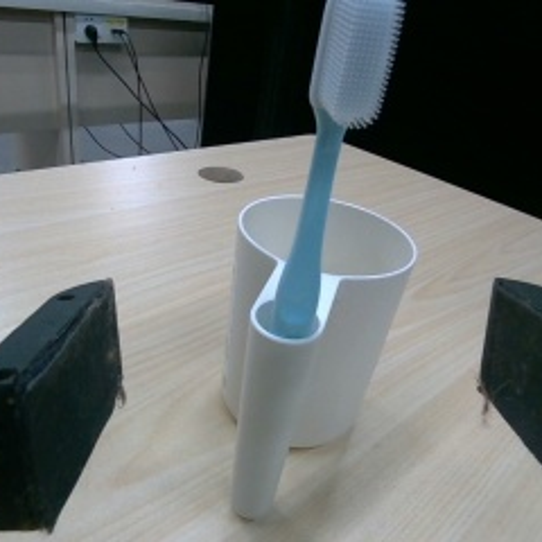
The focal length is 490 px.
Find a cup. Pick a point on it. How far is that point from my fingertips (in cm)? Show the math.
Where the fingertips would meet: pixel (306, 303), depth ≈ 11.4 cm
Cup: pixel (294, 382), depth ≈ 14.8 cm
Ahead = object depth - fingertip depth = 14.8 - 11.4 = 3.4 cm
Right of the fingertips ≈ 0.0 cm
Down from the fingertips ≈ 2.6 cm
Total distance = √(ahead² + right² + down²) = √(3.4² + 0.0² + 2.6²) = 4.3 cm
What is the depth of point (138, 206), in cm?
43.2
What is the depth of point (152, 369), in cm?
26.1
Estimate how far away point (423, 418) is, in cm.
25.4
